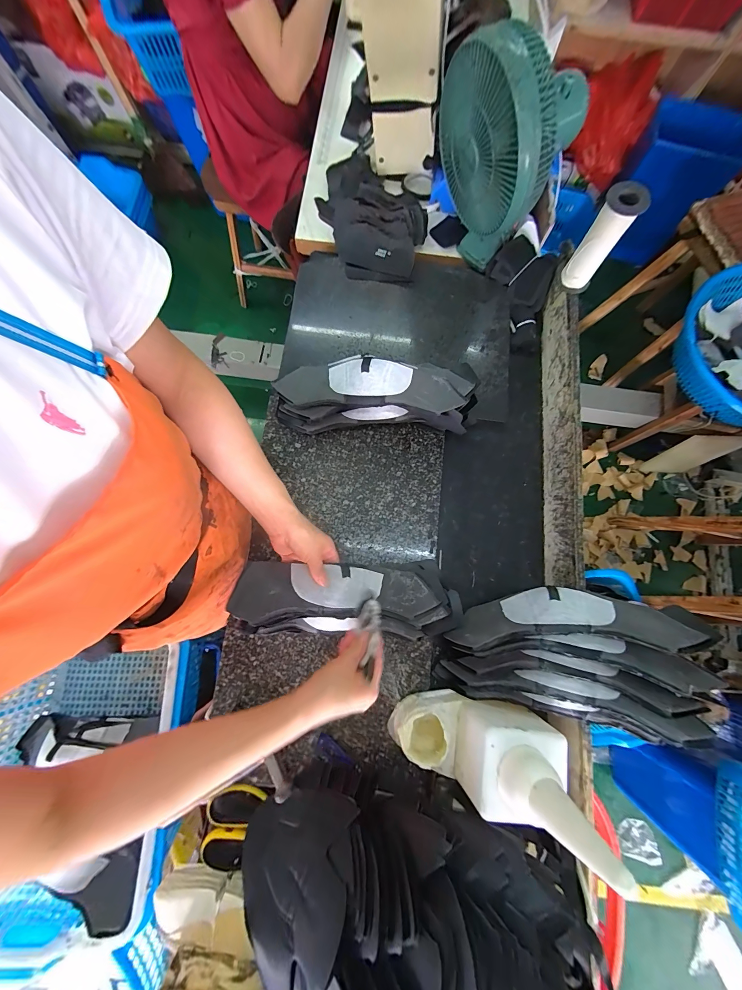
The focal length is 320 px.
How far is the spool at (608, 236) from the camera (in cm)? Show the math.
Opposite edges: (641, 184), (561, 285)
True size ≈ 21.0 cm
Size in pixels = √((641 - 561)² + (285 - 184)²) = 129 px
Depth = focal length × true size / size in pixels = 320 × 21.0 / 129 = 52.1 cm
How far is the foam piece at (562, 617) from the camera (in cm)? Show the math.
Opposite edges: (445, 635), (711, 636)
True size ≈ 39.1 cm
Size in pixels = √((711 - 445)² + (636 - 635)²) = 266 px
Depth = focal length × true size / size in pixels = 320 × 39.1 / 266 = 47.0 cm
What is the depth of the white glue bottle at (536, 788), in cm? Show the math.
Opposite edges: (462, 704), (633, 899)
True size ≈ 30.8 cm
Size in pixels = √((633 - 462)² + (899 - 704)²) = 259 px
Depth = focal length × true size / size in pixels = 320 × 30.8 / 259 = 38.1 cm
